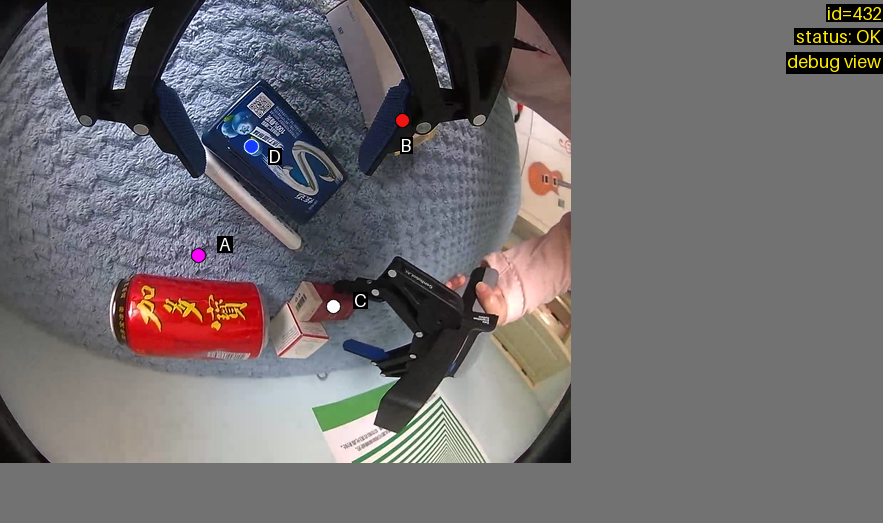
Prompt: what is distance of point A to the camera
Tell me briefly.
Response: 15.9 cm, roughly.

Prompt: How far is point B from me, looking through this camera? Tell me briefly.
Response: Around 6.7 cm.

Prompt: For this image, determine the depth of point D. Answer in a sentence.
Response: It's about 11.7 cm away.

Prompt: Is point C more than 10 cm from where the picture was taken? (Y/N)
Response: Y

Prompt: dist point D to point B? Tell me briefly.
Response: Around 8.1 cm, point to point.

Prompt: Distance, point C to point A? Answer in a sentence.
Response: It's about 13.1 cm.

